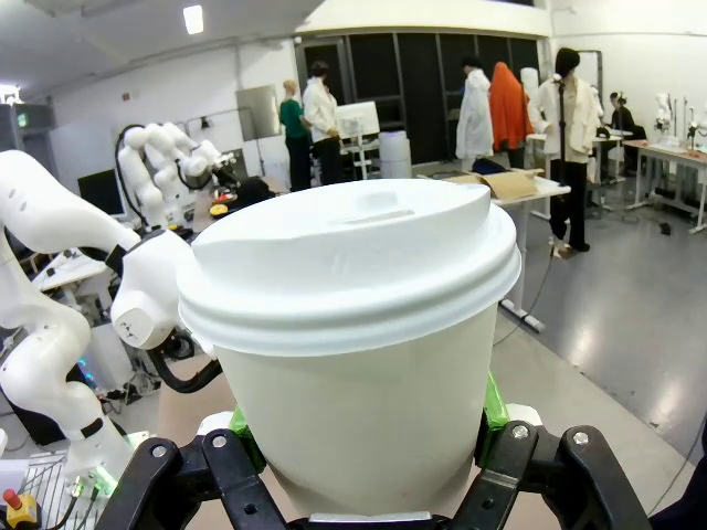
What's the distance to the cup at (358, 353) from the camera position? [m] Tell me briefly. Around 0.07 meters.
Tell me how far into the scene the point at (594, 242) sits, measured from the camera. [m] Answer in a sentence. Its depth is about 3.39 meters.
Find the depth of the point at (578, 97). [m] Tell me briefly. Around 2.52 meters.
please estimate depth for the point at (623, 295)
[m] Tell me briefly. 2.50 meters or so.
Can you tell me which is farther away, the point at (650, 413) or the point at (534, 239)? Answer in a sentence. The point at (534, 239) is the more distant one.
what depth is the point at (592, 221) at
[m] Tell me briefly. Roughly 3.88 meters from the viewpoint.
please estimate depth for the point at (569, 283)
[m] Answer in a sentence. The point at (569, 283) sits about 2.79 meters away.
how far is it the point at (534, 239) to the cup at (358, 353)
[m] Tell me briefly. Straight line: 4.02 meters.
